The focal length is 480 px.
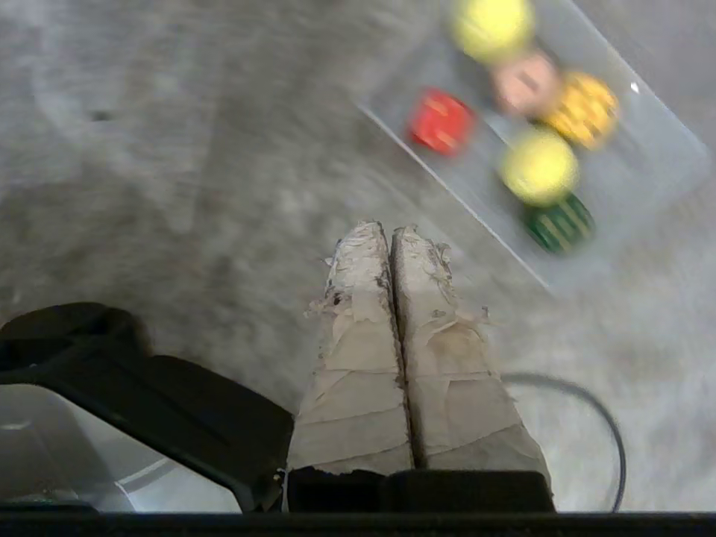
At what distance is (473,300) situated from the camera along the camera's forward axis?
54.1 centimetres

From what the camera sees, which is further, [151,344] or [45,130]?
[151,344]

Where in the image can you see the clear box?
(658,160)

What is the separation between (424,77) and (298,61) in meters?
0.12

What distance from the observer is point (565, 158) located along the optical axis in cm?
43.5

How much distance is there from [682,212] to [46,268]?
697 millimetres

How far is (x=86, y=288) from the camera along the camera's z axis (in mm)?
546

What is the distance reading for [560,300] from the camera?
53.1 cm

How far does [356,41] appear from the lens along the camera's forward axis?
1.525ft

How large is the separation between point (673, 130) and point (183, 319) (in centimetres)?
55.1

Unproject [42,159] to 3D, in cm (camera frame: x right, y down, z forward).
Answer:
(-34.0, -11.7, 50.6)

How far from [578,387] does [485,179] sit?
0.27 metres

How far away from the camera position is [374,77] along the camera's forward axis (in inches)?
18.64

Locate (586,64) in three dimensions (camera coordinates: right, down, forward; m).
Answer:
(0.202, -0.181, 0.429)

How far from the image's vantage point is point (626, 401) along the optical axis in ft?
1.84

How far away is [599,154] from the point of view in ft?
1.59

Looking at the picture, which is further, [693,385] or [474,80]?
[693,385]
